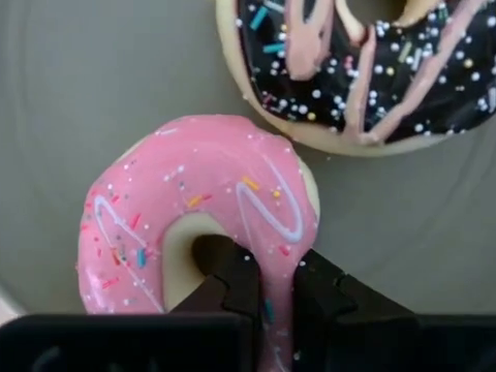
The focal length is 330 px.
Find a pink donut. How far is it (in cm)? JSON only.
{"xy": [213, 177], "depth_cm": 8.6}
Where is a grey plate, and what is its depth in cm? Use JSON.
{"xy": [44, 79], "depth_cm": 11.0}
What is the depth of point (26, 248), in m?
0.124
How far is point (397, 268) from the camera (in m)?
0.111
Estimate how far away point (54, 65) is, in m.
0.109
